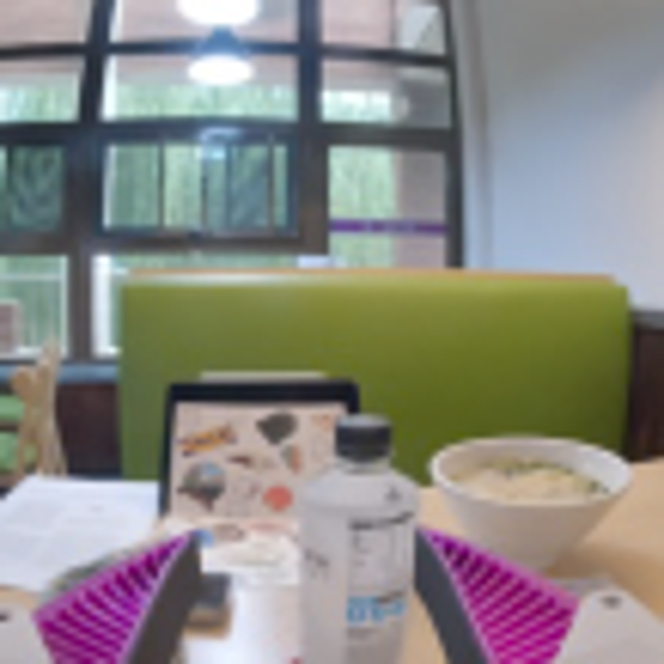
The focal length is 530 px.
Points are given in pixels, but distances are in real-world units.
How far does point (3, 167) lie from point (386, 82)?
2429 millimetres

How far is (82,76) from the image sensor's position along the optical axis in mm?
2662

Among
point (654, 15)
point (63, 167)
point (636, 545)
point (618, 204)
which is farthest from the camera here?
point (63, 167)

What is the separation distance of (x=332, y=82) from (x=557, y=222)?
5.483ft

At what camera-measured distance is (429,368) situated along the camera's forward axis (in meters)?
1.25

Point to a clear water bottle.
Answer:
(356, 587)

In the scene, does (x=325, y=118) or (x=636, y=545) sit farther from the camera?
(x=325, y=118)

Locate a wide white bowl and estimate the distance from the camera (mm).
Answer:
(526,484), 483 mm

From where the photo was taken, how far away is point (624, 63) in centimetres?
156.9

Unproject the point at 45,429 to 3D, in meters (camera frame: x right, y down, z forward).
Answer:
(-1.167, 0.400, 1.929)

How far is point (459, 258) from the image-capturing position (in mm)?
3286

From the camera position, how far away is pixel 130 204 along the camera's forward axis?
2844 mm

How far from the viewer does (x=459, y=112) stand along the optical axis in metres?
3.15

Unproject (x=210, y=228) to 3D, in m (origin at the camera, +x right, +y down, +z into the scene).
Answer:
(-0.697, -0.596, 2.965)

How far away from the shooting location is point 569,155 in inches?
81.85

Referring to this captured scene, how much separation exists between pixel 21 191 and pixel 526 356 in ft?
9.22

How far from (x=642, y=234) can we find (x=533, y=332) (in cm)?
77.0

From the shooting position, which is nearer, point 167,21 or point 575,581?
point 575,581

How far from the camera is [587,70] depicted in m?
1.83
